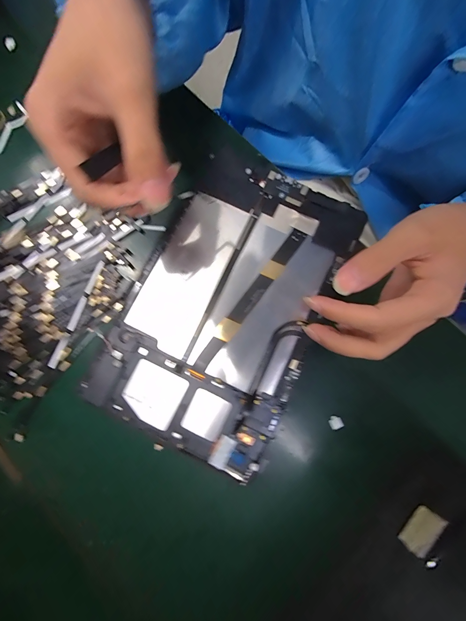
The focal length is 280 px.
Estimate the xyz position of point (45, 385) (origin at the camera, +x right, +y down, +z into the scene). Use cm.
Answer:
(-16.4, 6.6, 24.4)

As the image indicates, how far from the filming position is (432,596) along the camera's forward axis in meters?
0.137

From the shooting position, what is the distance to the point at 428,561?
150 millimetres

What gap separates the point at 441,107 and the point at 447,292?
175mm

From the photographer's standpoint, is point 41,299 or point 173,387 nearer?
point 173,387

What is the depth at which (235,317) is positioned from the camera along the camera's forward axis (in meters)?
0.228

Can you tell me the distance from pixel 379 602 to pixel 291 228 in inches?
9.72

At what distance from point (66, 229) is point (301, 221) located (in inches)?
8.60

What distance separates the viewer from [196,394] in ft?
0.706

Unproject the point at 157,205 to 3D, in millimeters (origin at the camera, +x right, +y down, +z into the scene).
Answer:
(-41, -56, 150)

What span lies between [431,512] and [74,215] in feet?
1.184

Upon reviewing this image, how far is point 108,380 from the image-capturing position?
0.217m

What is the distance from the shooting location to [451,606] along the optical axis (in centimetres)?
12.9

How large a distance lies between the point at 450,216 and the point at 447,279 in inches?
1.87

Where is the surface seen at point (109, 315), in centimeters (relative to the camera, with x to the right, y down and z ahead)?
(-11.2, 0.5, 25.2)

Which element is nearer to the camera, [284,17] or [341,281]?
[341,281]

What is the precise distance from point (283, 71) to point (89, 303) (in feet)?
1.033

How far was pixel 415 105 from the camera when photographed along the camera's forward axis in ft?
0.753

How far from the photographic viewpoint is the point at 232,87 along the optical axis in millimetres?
394

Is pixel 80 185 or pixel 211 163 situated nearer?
pixel 80 185

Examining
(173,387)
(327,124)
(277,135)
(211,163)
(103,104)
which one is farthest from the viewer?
(277,135)

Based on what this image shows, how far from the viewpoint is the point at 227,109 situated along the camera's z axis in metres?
0.457

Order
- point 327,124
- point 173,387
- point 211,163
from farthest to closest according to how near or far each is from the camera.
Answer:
point 327,124 > point 211,163 > point 173,387
